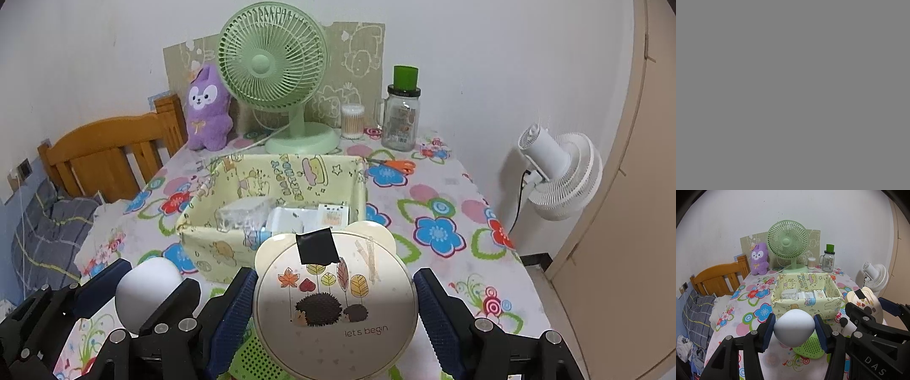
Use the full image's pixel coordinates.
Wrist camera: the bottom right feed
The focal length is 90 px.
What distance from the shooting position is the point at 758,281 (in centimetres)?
50.7

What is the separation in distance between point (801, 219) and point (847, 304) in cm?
63.3

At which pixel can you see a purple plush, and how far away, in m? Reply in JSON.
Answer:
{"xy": [759, 258], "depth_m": 0.530}

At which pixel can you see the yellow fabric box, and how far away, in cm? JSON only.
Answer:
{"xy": [806, 305], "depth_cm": 22.6}

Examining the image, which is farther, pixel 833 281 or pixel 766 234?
pixel 766 234

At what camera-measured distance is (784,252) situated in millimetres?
418

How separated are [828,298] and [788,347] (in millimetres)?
170

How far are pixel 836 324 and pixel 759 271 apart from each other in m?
0.542

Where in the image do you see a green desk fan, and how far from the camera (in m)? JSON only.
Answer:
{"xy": [788, 244], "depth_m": 0.383}

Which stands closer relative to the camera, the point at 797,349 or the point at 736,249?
the point at 797,349

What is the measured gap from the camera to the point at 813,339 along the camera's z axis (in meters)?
0.219

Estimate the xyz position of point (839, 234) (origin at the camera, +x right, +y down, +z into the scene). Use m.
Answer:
(0.359, -0.448, 0.532)

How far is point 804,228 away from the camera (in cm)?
34.6

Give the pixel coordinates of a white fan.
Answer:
(876, 277)

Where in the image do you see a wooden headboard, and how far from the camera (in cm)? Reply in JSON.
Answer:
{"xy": [718, 278], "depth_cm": 63.4}

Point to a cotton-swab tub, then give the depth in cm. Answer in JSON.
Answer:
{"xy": [811, 263], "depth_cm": 59.1}

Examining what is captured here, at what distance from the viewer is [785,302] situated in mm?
219

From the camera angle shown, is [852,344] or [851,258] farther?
[851,258]

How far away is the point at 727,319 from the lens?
28.1cm

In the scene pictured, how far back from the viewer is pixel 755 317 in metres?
0.297

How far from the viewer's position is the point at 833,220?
462mm

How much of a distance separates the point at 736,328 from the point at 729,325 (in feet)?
0.137

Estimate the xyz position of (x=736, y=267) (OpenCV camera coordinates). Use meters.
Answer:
(-0.458, -0.199, 0.598)
